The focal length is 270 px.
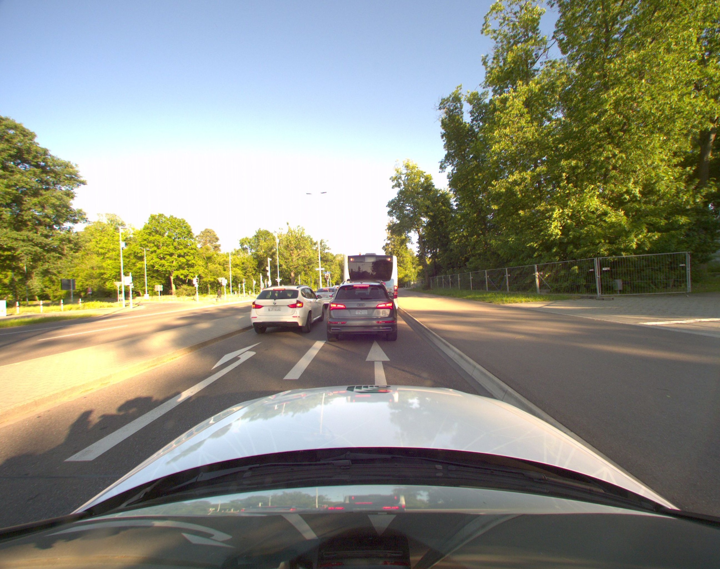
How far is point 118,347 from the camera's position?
6.38 meters

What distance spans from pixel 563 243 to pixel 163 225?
79.5 meters

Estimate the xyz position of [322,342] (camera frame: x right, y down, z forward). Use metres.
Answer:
(-1.13, 1.56, 7.19)

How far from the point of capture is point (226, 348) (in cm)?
665

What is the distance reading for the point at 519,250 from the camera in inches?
817

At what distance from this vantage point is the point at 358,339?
657 cm

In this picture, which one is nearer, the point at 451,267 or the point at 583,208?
the point at 583,208

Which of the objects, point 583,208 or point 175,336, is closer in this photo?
point 175,336

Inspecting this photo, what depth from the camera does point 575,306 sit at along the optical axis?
35.6ft

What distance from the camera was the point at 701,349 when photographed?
14.4 feet

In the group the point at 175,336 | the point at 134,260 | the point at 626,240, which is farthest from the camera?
the point at 134,260

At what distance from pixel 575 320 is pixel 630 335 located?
2.18m

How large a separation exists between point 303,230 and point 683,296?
66.7 meters

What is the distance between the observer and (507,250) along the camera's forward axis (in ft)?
63.8

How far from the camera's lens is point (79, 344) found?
24.5 ft

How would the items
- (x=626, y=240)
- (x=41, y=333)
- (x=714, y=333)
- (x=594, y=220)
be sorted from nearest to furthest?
(x=714, y=333), (x=41, y=333), (x=626, y=240), (x=594, y=220)

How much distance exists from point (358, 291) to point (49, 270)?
35799 millimetres

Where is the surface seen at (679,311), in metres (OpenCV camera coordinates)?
(9.43, 0.86, 8.07)

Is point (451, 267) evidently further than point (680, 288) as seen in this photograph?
Yes

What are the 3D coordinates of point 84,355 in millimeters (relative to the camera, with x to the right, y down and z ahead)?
(-5916, 1511, 5686)

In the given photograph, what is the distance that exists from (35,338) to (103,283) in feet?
307

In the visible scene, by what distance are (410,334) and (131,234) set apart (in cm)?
9204

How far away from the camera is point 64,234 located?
26.1 meters
